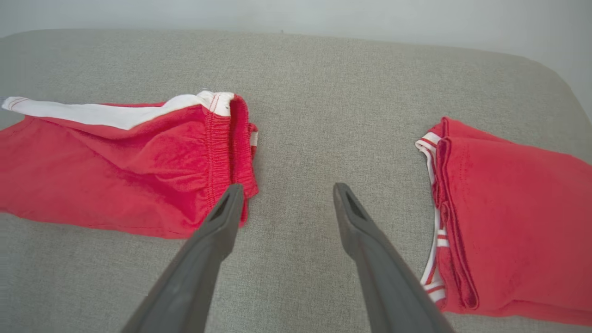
The picture puts the surface at x=486, y=292 at a depth of 0.160 m.
Seen from the camera, the surface at x=419, y=262 lies at a depth of 0.192 m.
Between the surface at x=244, y=265 and the surface at x=409, y=15, the one that lies farther from the camera is the surface at x=409, y=15.
